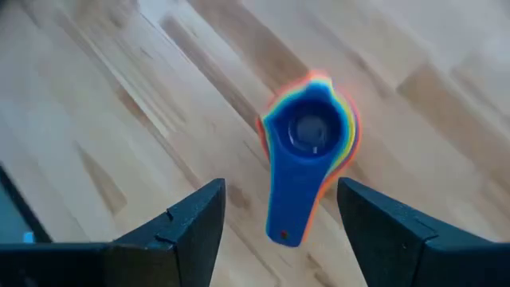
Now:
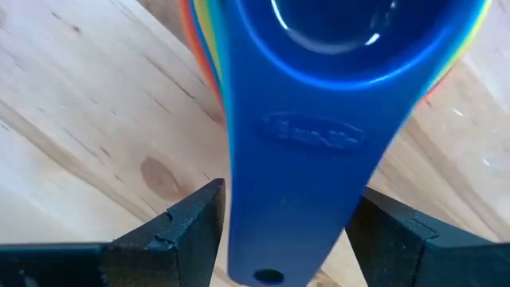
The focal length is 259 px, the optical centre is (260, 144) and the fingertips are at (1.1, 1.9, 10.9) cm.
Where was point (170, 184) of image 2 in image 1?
[240, 200]
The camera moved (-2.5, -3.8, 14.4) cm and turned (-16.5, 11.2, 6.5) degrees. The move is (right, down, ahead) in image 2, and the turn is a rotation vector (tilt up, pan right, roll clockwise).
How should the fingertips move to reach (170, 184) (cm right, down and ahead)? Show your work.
Match in image 1: (240, 200)
Lens distortion: small
Without the rotation = (240, 200) rotated by (16.5, -11.2, -6.5) degrees = (191, 130)
Shift in y = 130 - 184 = -54 px
Pixels from centre = 130 - 144 = -14 px
Depth = (focal length * move down - pixels from centre * move ahead) / shift = (259 * (-3.8) - (-14) * 14.4) / (-54) = (-984.2 - (-201.6)) / (-54) = -782.6 / (-54) = 14.5 cm
Right of the camera = (x - centre x) * depth / focal length = (170 - 260) * 14.5 / 259 = -5.0 cm
Down from the camera = (y - centre y) * depth / focal length = (184 - 144) * 14.5 / 259 = 2.2 cm
From the fingertips = (right, down, depth) - fingertips = (-5.0, 2.2, 14.5) - (1.1, 1.9, 10.9) = (-6.1, 0.3, 3.6) cm
If I closed now, would that point be between the fingertips? no
